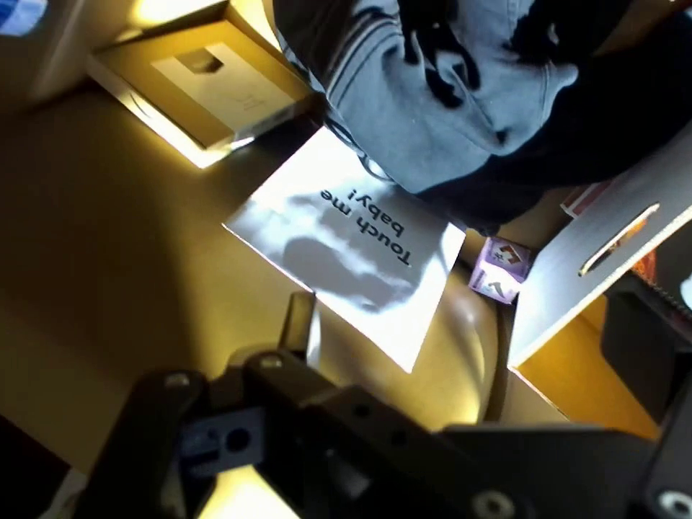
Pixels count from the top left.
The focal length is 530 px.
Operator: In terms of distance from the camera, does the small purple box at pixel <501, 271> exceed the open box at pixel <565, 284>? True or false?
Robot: true
